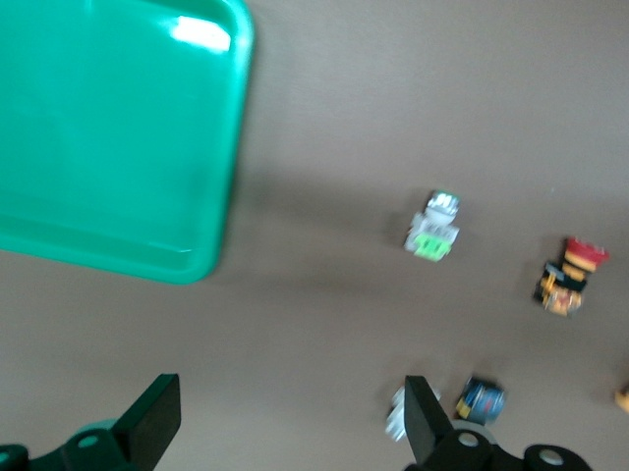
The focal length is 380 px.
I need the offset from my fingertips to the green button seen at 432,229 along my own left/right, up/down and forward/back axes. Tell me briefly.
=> Shift 11.9 cm to the right, 5.5 cm up and 20.3 cm forward.
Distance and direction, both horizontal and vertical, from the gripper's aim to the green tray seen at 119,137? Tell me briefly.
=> Slide 17.5 cm to the left and 14.0 cm up.
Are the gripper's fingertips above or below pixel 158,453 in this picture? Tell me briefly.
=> In the picture, the gripper's fingertips are above pixel 158,453.
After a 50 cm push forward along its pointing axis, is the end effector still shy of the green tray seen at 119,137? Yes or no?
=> No
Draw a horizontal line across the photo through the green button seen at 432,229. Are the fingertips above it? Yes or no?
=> No.
